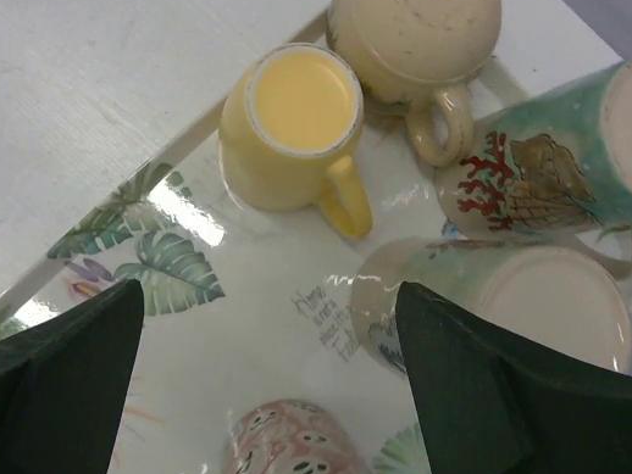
With respect to the gripper, is the leaf-patterned tray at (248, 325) located on the left or on the right?
Answer:
left
How far forward, along the gripper's axis, is the leaf-patterned tray from the tips of the jaws? Give it in inches. Digits only.
Answer:
3.0
how much left or right till im lined up with the yellow mug
Give it in inches. Digits only. Count right as positive.
Answer:
0.3
